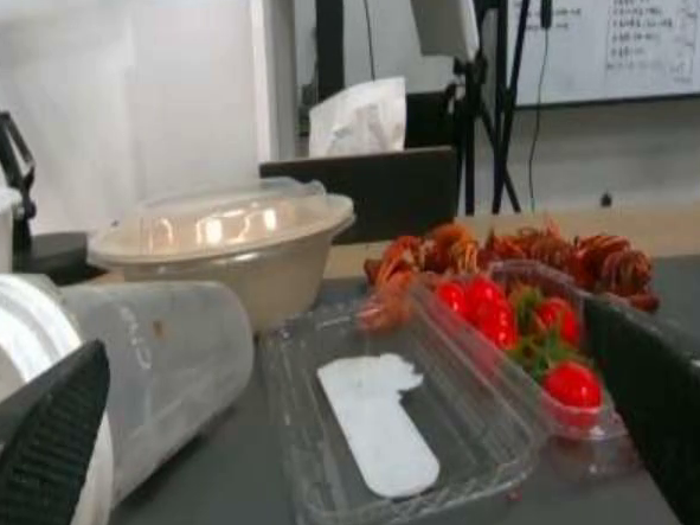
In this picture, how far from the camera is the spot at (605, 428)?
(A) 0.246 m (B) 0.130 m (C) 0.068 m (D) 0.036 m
(A)
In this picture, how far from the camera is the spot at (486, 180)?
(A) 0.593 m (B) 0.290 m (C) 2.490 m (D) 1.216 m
(C)
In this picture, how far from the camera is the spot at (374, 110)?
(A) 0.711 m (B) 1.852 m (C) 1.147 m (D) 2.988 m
(A)
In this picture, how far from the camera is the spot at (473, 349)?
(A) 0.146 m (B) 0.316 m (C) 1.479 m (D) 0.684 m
(B)
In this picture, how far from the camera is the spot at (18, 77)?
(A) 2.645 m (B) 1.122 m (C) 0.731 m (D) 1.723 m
(C)
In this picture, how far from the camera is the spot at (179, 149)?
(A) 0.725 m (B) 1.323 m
(A)
